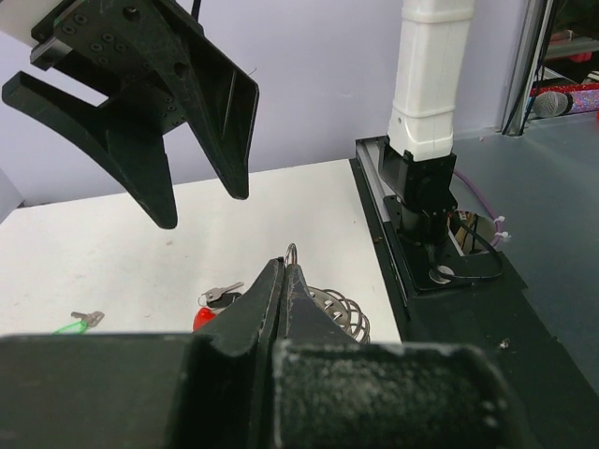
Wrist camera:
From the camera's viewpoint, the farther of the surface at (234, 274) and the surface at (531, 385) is the surface at (234, 274).
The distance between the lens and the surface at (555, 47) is 101.1 cm.
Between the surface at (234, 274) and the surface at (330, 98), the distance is 38.8 cm.
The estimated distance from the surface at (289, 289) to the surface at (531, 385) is 35.0 cm.
